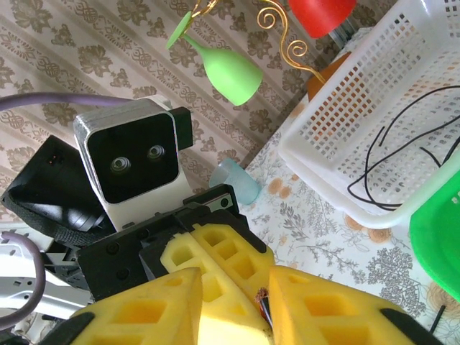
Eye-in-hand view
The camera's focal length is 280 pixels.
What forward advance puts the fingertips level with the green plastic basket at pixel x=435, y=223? 5.4 in
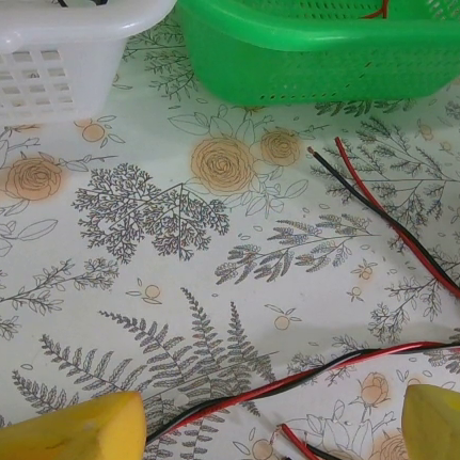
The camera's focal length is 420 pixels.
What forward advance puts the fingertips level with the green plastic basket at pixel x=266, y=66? 6.7 in
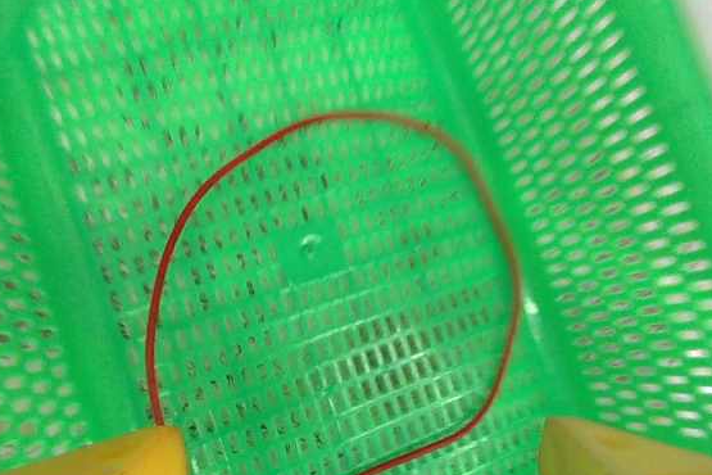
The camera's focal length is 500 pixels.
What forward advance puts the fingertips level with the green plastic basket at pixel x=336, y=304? 4.9 in
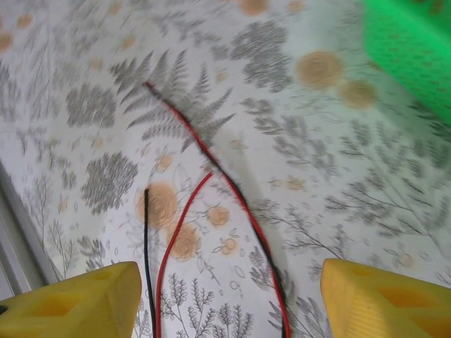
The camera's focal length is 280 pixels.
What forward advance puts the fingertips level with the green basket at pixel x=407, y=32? 3.8 in
